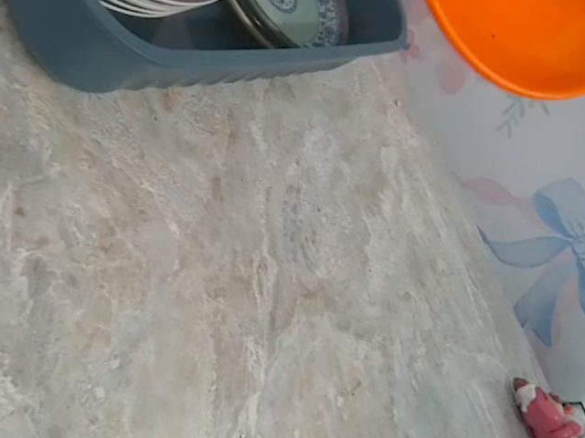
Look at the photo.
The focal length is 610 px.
Please give distance of the spot at (364, 240) from the spot at (366, 93). Answer in inches. A rough figure will do. Format: JSON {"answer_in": 6}
Is the distance from the camera to the spot at (364, 240) smaller than the distance from the camera to the spot at (40, 15)? Format: JSON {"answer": false}
What depth does the camera see the spot at (330, 168) at (inches)? A rough figure will do. Format: JSON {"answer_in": 20}
How far away from the viewer does the spot at (120, 417) sit (inches)? A rough figure will do. Format: JSON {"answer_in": 11}
Need depth of the spot at (366, 93) from the camera. Answer in inches. A rough figure will do. Format: JSON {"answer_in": 24}
How far does the camera sit from the spot at (94, 243) (inches)? A rough figure will do. Format: JSON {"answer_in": 12}
How far from the camera would you say the spot at (464, 28) is (inches)? A rough figure will do. Format: JSON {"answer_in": 9}
Find the real distance, not the image one, between the spot at (40, 15) and the spot at (94, 243). Answer in inches. A rough figure will do. Format: JSON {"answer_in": 4}
